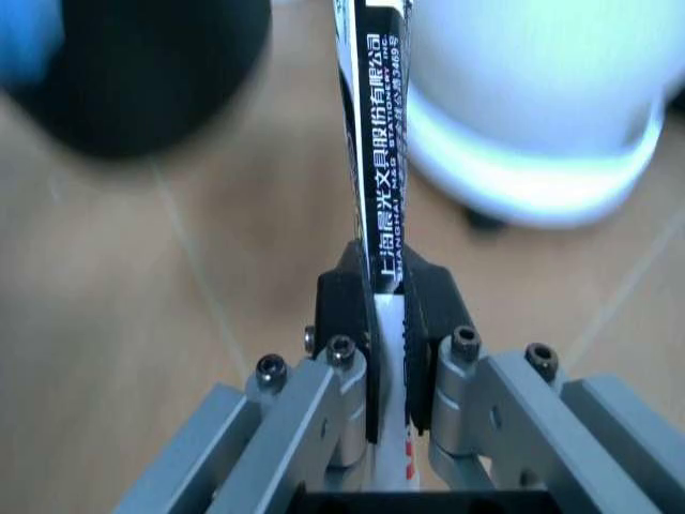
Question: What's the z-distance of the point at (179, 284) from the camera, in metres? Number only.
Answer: 0.458

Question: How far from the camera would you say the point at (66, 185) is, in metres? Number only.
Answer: 0.542

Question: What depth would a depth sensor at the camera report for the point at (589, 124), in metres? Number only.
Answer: 0.387

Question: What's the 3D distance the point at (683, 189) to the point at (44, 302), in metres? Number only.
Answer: 0.969

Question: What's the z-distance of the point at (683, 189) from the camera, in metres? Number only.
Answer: 0.568

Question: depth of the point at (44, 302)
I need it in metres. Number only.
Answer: 0.440

